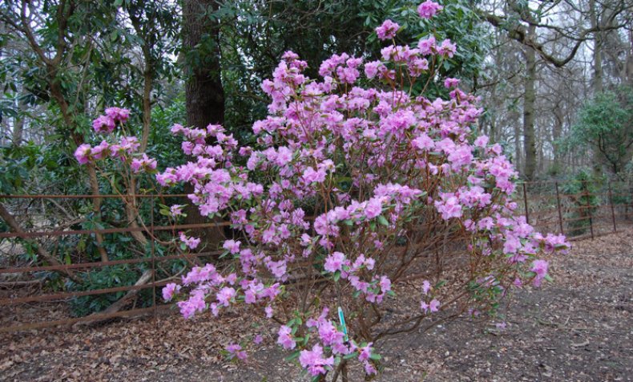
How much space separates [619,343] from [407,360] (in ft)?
5.27

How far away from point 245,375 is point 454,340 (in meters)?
1.58

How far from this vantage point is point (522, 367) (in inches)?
107

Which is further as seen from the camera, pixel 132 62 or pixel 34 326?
pixel 132 62

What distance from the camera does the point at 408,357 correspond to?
291 cm

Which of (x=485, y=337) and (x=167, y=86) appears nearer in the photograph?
(x=485, y=337)

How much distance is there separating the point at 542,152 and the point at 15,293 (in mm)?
26357

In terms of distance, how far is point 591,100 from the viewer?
10.6 m

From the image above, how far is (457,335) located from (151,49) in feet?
12.6

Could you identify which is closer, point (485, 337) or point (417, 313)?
point (485, 337)

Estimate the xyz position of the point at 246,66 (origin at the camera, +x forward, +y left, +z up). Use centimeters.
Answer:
(504, 84, 149)

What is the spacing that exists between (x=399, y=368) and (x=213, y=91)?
10.9 ft

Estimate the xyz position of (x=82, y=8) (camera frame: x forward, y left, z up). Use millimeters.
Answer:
(3502, 1941, 1515)

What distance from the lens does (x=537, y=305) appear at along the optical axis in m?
4.03

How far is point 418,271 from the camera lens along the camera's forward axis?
5.45 meters

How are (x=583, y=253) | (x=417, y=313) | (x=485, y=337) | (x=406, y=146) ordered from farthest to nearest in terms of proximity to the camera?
(x=583, y=253)
(x=417, y=313)
(x=485, y=337)
(x=406, y=146)

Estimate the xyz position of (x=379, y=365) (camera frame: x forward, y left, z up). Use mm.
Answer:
(1815, -271, -751)

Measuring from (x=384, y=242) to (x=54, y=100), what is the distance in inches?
131

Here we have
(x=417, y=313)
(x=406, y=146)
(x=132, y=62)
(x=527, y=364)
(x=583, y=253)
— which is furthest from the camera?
(x=583, y=253)

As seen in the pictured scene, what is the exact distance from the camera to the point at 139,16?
13.4ft

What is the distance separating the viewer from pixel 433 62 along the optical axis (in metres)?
1.95

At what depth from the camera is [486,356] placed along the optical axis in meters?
2.90

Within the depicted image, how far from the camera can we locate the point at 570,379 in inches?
100
